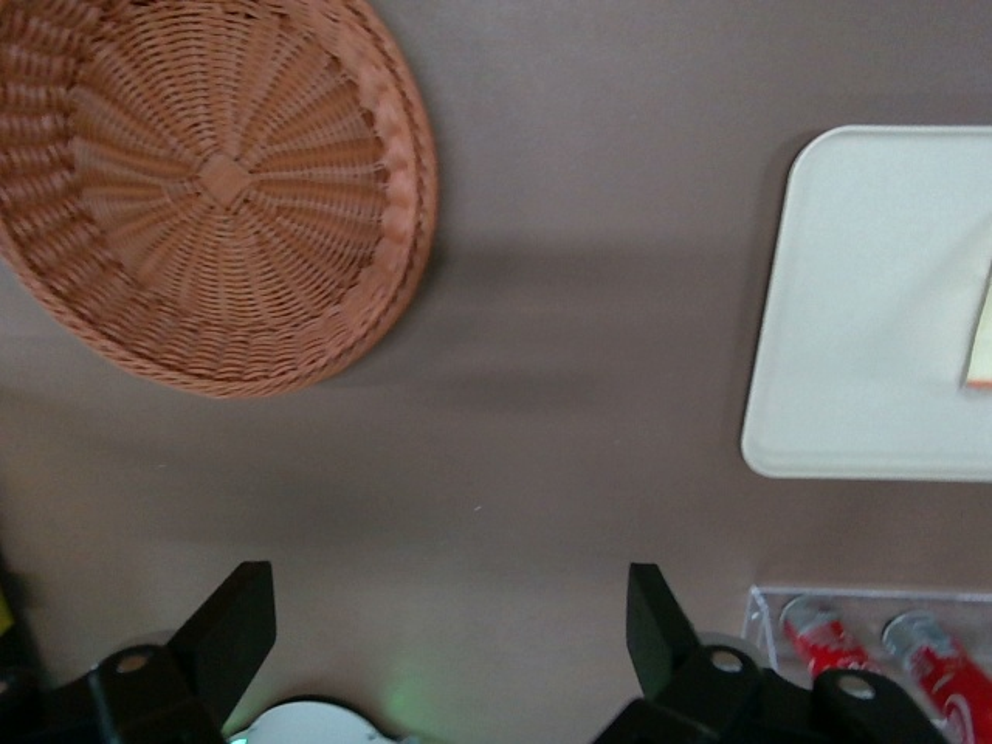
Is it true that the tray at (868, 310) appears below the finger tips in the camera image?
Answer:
No
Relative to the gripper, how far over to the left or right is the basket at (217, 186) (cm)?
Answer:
18.2 centimeters to the left
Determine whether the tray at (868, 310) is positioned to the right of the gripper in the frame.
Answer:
Yes
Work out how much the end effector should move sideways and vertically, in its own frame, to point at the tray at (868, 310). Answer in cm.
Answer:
28.8 centimeters to the right; 5.6 centimeters up
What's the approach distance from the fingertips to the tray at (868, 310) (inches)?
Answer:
About 11.5 inches
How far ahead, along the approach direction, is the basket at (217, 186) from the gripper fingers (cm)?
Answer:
About 27.9 centimeters
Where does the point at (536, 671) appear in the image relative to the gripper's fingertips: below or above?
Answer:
Below
